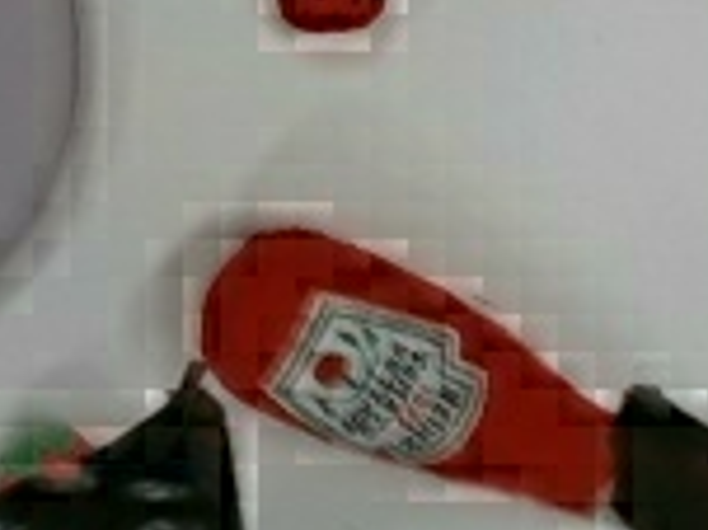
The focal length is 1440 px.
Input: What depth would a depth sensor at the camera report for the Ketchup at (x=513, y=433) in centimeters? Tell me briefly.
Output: The Ketchup at (x=513, y=433) sits about 57.6 centimetres away.
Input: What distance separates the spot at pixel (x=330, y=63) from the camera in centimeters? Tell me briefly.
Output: Roughly 59.6 centimetres from the viewpoint.
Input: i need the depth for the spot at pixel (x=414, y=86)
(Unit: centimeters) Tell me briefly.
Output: About 60.2 centimetres.
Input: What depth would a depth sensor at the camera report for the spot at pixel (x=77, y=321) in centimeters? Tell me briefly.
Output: The camera is 58.3 centimetres from the spot at pixel (x=77, y=321).
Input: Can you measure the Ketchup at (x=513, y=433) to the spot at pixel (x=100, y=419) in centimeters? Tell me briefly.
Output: Around 16.3 centimetres, point to point.
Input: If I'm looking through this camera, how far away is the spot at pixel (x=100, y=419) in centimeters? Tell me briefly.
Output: It's roughly 58.6 centimetres from the lens.
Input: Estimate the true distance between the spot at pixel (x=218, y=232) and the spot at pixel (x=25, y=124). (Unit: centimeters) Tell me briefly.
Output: It's about 9.1 centimetres.
